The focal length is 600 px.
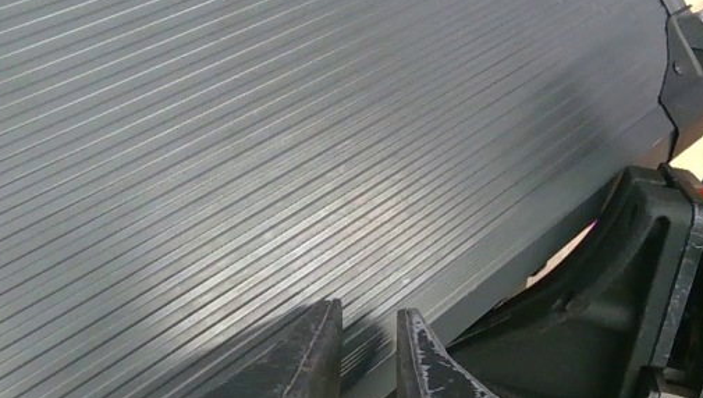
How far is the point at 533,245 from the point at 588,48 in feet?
0.246

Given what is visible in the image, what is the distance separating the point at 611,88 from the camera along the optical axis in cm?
20.5

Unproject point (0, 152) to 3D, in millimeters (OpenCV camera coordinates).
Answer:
(-74, -10, 134)

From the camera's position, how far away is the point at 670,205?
0.505ft

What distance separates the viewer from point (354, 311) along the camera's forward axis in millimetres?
157

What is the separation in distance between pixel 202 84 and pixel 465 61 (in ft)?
0.261

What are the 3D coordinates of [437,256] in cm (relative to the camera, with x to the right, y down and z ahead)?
(2.5, 1.6, 16.8)

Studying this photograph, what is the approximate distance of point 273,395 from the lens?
8.9 cm

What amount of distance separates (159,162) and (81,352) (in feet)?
0.150

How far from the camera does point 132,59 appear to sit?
147 mm

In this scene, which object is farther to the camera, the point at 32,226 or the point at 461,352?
the point at 461,352

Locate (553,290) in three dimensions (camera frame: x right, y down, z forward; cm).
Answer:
(6.5, 2.9, 18.7)

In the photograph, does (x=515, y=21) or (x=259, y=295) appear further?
(x=515, y=21)

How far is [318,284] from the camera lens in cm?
15.4

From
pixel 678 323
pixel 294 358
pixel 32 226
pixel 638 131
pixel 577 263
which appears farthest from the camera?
pixel 638 131

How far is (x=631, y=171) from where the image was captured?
181 mm

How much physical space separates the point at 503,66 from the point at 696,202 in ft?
0.233

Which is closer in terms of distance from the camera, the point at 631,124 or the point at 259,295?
the point at 259,295

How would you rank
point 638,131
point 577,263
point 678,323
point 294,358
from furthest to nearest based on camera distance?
point 638,131 > point 577,263 > point 678,323 > point 294,358

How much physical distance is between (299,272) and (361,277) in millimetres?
17

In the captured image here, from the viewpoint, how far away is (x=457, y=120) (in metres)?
0.179

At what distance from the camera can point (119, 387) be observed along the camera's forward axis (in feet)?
0.437
